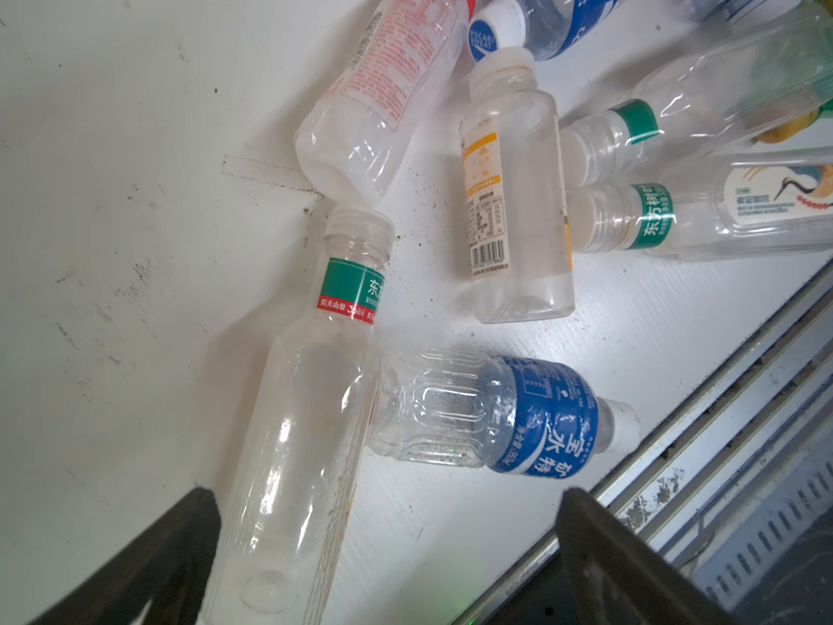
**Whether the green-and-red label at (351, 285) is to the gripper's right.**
nope

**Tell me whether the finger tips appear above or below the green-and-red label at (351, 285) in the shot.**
below

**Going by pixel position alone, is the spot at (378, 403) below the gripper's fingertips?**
nope

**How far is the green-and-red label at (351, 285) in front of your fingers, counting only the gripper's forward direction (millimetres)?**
113 mm

